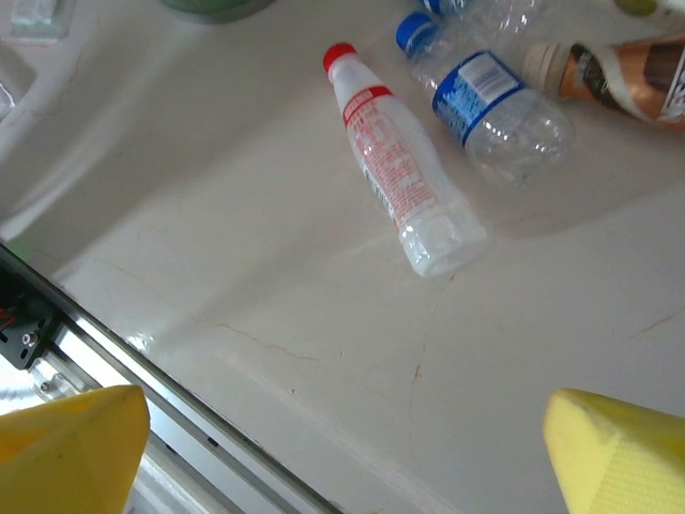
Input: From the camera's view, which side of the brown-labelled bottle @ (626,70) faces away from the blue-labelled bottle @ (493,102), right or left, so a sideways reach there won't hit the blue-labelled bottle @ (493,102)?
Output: right
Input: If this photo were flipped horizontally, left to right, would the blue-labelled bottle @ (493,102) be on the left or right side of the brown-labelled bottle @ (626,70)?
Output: right
